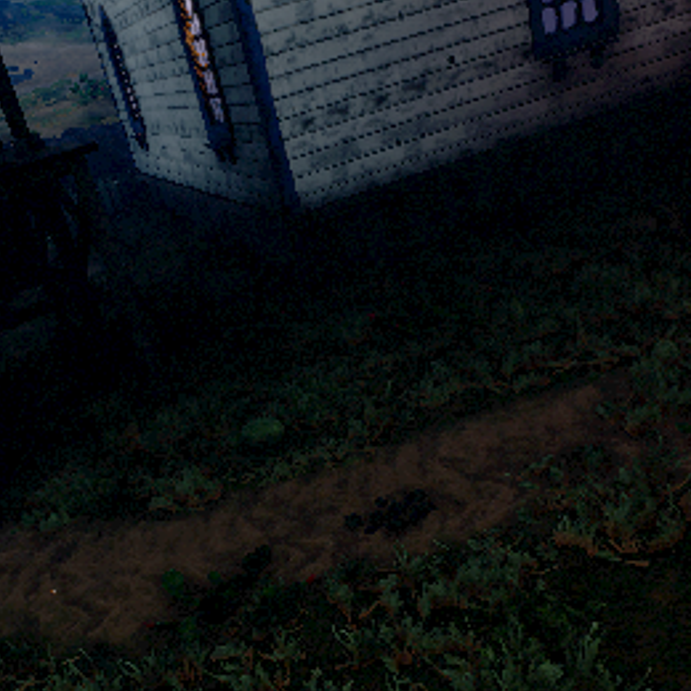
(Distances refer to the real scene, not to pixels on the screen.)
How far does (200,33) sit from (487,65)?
12.0ft

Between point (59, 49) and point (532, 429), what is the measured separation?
33.7m

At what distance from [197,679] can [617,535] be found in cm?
246

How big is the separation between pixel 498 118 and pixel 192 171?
17.5 feet

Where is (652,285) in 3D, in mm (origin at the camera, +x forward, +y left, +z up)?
(7858, -2677, 444)

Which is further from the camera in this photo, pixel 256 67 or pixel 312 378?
pixel 256 67

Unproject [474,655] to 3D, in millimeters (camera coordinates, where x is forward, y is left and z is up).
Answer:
(4042, -634, -1544)

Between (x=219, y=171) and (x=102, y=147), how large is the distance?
1204cm

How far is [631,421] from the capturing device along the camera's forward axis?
5.81 meters

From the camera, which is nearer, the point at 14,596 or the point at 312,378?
the point at 14,596

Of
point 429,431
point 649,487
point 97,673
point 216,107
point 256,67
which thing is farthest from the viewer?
point 216,107

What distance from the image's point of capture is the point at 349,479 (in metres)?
6.07

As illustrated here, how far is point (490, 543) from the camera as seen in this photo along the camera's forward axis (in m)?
4.86

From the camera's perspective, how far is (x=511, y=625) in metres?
4.08

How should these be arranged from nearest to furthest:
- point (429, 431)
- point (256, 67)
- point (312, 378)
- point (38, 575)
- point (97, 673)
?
point (97, 673) → point (38, 575) → point (429, 431) → point (312, 378) → point (256, 67)

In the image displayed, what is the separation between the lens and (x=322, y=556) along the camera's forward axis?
515cm

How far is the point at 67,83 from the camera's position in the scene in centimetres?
2952

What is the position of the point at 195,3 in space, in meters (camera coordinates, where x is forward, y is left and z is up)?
(10.83, 1.82, 3.91)

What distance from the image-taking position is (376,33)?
10244 mm

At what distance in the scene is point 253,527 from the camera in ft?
18.8

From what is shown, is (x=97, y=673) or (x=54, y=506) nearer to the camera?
(x=97, y=673)

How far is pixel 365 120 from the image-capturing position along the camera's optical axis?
34.2 ft

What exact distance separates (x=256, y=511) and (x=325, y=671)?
1.85 metres
